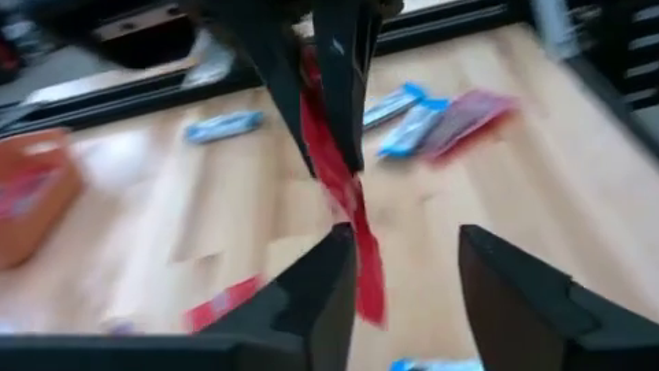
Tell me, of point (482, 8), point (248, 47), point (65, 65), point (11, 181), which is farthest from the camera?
point (65, 65)

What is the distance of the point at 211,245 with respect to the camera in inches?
15.61

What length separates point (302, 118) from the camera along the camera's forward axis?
148 mm

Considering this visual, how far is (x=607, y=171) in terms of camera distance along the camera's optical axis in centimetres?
33.5

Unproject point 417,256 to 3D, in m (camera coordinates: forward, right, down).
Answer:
(0.328, 0.065, 0.053)

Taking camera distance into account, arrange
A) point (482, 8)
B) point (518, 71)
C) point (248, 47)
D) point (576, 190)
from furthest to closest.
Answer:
point (482, 8)
point (518, 71)
point (576, 190)
point (248, 47)

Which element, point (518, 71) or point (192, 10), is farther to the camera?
point (518, 71)

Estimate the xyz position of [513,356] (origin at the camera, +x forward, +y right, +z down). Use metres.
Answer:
(0.074, 0.031, 0.029)

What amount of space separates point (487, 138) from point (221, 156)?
0.919 feet

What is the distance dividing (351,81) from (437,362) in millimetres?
188

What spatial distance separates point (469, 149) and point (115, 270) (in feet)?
1.086

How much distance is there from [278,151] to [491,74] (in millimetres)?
249

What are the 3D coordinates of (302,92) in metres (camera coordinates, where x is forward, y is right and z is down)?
(0.149, -0.009, -0.031)

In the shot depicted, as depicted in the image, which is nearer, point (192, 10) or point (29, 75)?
point (192, 10)

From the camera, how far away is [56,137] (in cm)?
51.1

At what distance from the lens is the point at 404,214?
1.187 ft

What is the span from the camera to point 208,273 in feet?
1.228

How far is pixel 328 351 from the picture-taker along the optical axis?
7.2cm

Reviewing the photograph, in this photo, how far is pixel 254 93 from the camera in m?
0.584

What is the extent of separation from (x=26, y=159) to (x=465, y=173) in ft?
1.594

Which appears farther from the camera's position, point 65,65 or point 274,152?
point 65,65

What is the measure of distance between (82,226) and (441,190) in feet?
1.170

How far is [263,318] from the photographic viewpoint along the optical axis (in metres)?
0.064
